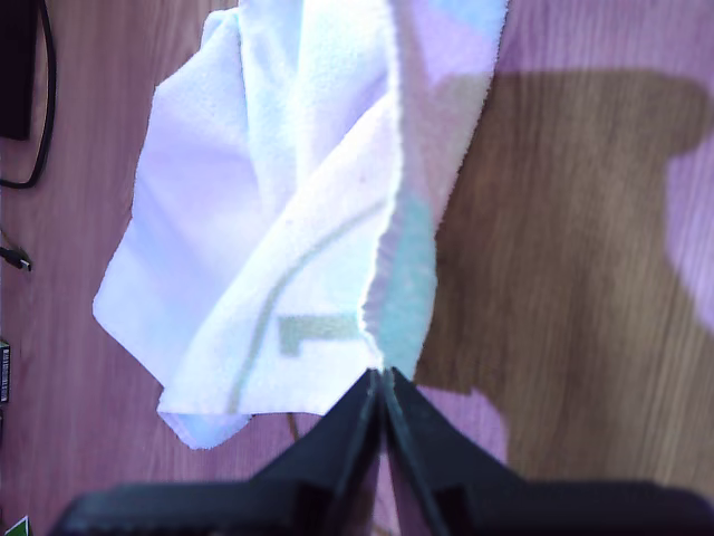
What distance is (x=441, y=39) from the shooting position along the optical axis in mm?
187

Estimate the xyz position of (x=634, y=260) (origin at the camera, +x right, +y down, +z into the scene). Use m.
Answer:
(0.094, -0.005, 0.177)

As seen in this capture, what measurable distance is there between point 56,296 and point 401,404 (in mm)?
349

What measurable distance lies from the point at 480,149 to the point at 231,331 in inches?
4.90

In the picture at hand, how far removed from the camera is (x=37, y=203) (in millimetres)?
374

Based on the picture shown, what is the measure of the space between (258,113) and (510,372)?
15.7cm

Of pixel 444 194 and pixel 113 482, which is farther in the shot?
pixel 113 482

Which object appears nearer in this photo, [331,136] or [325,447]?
[325,447]

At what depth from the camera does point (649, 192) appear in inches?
6.82

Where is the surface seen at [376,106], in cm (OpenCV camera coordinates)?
(0.5, -6.7, 20.3)

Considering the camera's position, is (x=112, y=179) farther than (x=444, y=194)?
Yes

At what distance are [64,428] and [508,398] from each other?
1.100ft

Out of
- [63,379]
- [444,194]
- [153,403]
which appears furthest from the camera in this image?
[63,379]

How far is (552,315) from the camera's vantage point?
0.192 metres

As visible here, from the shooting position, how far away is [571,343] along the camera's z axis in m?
0.189

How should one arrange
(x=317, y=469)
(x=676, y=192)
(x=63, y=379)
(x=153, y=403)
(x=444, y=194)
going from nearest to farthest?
(x=317, y=469) < (x=676, y=192) < (x=444, y=194) < (x=153, y=403) < (x=63, y=379)

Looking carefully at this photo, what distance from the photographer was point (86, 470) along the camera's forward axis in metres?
0.364

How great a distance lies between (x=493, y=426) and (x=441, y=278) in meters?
0.064

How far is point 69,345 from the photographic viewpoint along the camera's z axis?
0.364m

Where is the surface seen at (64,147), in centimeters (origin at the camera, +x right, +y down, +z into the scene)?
(-20.8, -8.8, 35.2)

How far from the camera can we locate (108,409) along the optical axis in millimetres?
345

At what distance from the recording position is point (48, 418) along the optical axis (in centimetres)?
38.6
